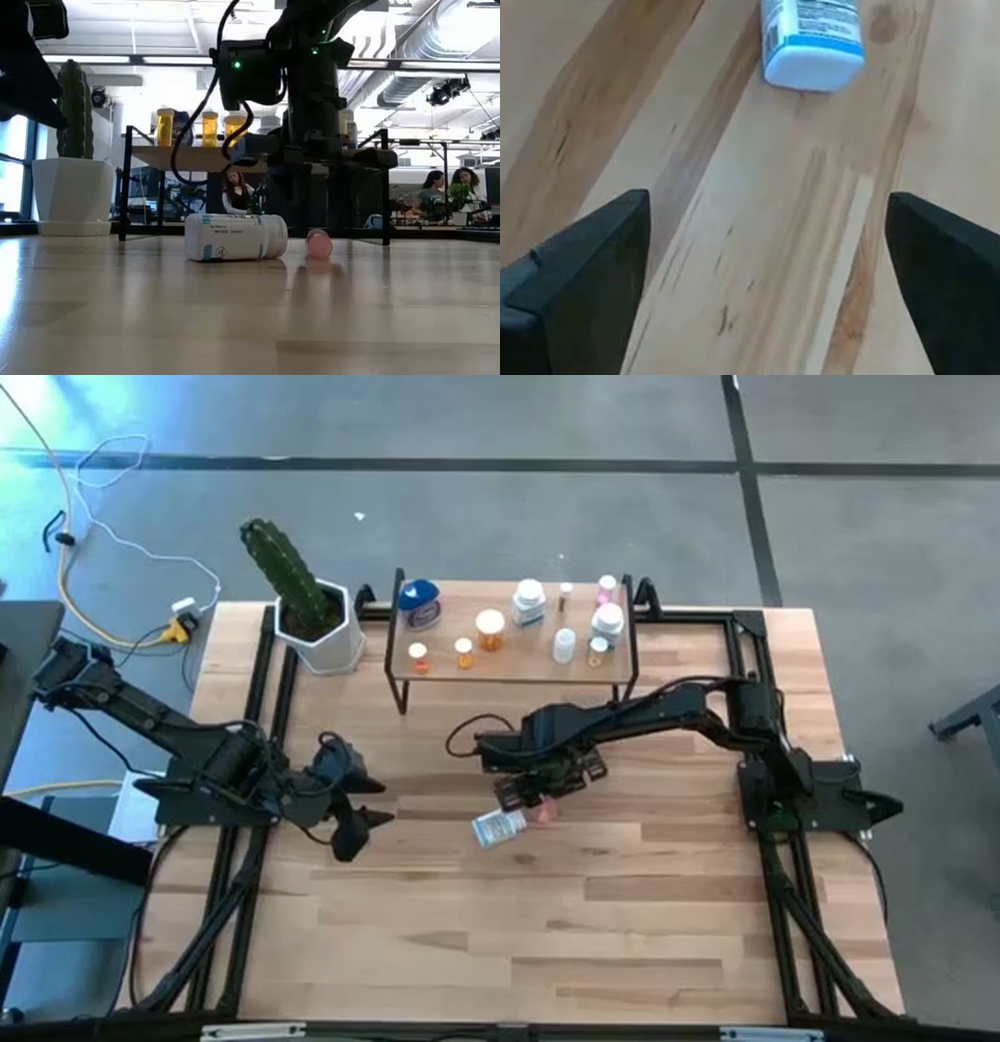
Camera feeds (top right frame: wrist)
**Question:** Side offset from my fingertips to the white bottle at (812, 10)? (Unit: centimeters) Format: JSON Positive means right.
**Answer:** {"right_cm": 3.1}

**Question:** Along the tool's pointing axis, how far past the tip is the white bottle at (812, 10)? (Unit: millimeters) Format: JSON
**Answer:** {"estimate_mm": 172}

